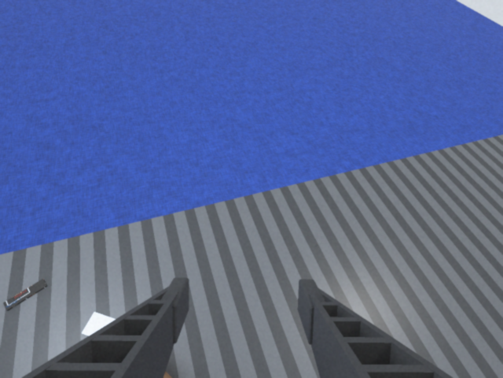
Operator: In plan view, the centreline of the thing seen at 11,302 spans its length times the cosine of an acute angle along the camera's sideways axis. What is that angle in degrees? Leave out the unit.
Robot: 43
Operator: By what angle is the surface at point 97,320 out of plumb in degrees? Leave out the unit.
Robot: 90
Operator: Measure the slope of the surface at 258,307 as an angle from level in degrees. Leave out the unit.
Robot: 0
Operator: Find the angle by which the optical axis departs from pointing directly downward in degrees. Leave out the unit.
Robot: 37
